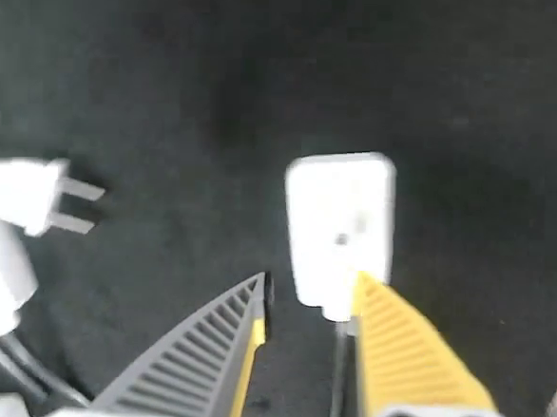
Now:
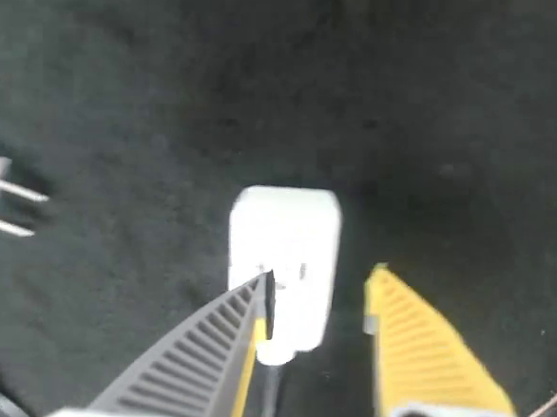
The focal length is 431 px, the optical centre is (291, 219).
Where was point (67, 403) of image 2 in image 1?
hidden
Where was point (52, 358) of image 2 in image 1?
[118, 349]
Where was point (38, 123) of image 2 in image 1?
[90, 129]
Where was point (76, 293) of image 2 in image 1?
[135, 284]
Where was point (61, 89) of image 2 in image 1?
[107, 95]
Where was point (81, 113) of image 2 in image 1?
[126, 114]
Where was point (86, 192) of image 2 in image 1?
[137, 186]
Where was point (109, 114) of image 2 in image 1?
[151, 112]
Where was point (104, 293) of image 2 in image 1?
[159, 280]
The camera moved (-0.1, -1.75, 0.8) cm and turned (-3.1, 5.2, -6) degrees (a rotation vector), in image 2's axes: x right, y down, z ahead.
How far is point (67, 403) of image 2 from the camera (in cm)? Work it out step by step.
Same point in image 1: hidden, so can't triangulate
Depth ≈ 17.2 cm
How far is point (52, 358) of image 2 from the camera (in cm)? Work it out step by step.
Same point in image 1: (118, 349)
Lens distortion: small
Without the rotation = (118, 349) rotated by (3.1, -5.2, 6) degrees = (62, 308)
Shift in y = 308 - 358 = -50 px
Pixels from centre = 308 - 219 = 89 px
Depth = (focal length × move down - pixels from centre × move ahead) / shift = (431 × (-1.75) - 89 × 0.8) / (-50) = (-754.25 - 71.2) / (-50) = -825.45 / (-50) = 16.5 cm
